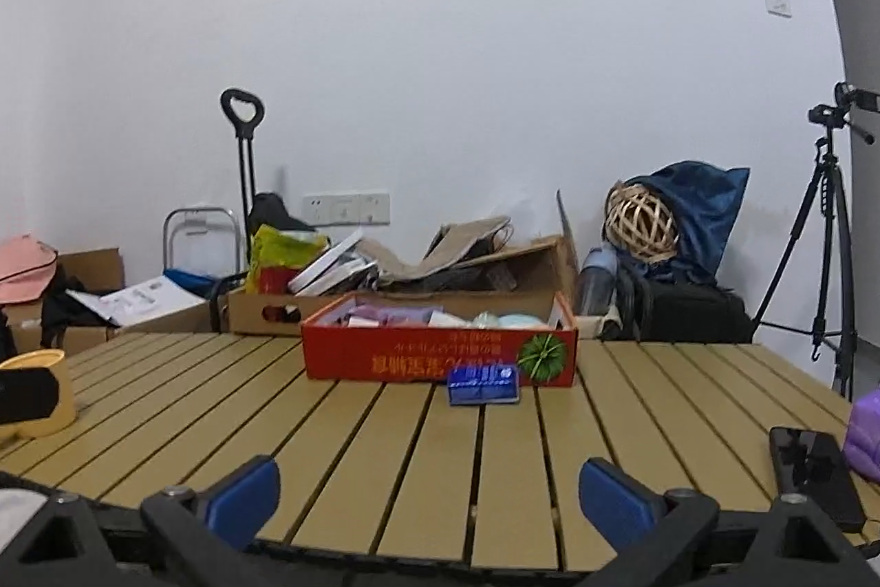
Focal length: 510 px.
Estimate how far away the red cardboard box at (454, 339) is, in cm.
60.5
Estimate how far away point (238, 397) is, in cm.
57.6
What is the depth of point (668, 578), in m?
0.07
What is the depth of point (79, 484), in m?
0.36
